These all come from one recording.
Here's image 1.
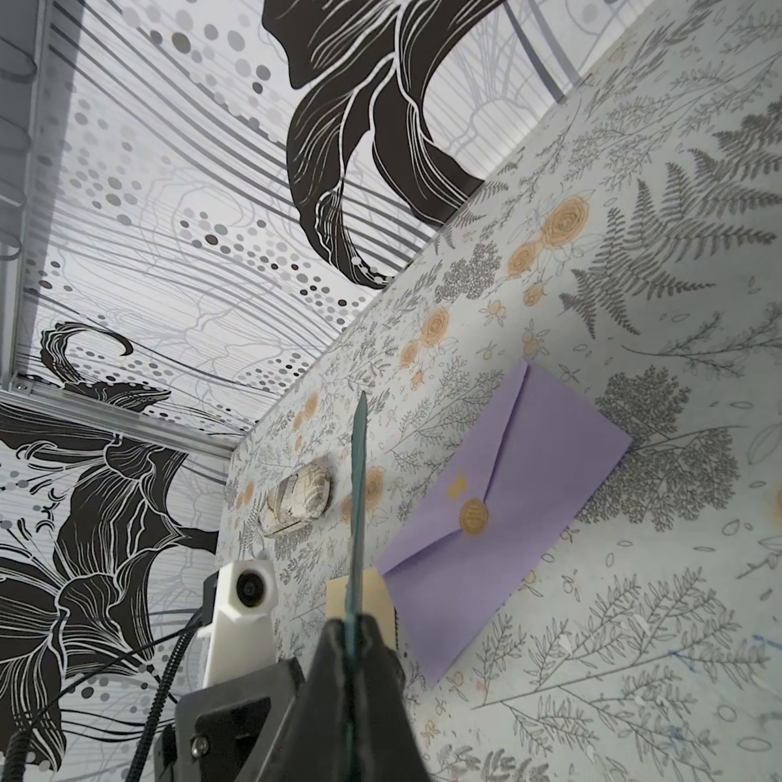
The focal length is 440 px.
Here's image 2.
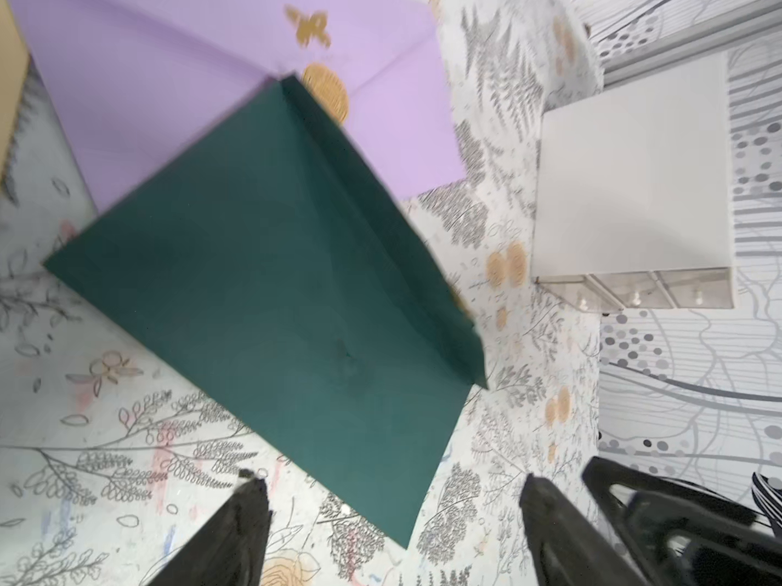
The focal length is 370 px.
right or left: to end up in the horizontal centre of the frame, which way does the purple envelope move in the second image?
Right.

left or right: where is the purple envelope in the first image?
Right.

